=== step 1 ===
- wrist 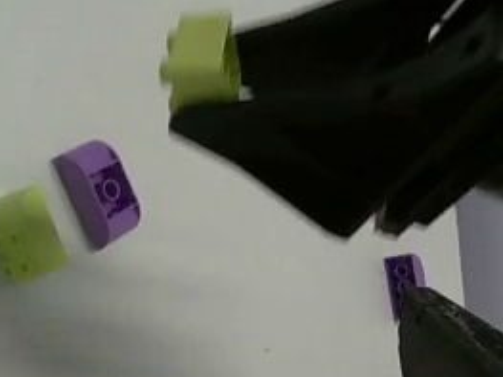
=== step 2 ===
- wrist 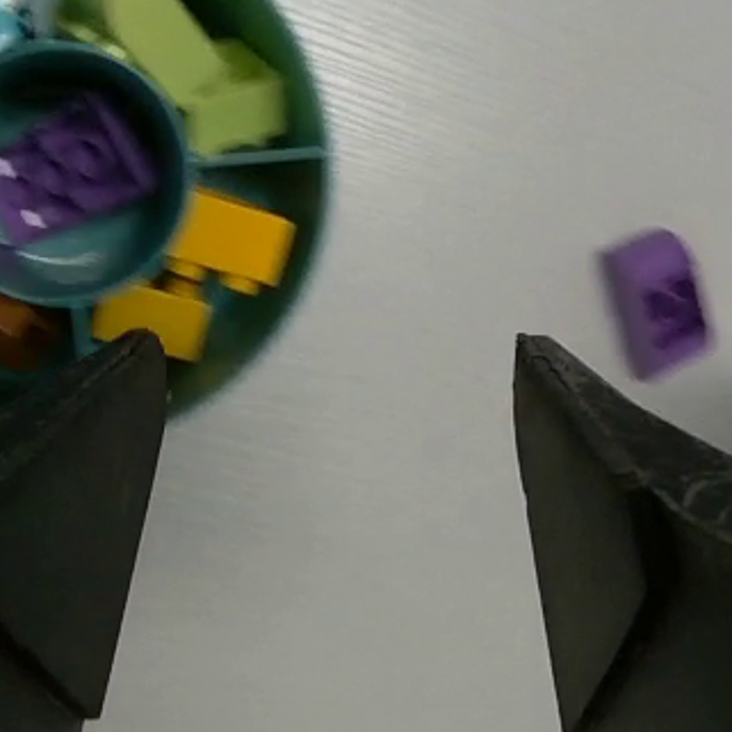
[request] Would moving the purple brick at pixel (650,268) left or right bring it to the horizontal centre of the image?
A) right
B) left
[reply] B)
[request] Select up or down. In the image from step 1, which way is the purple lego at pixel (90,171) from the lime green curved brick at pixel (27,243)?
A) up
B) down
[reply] A)
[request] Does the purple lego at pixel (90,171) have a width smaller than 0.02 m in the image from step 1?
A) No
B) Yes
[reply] A)
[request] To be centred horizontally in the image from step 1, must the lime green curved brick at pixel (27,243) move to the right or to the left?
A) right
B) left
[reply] A)
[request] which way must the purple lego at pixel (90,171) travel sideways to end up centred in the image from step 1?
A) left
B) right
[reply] B)
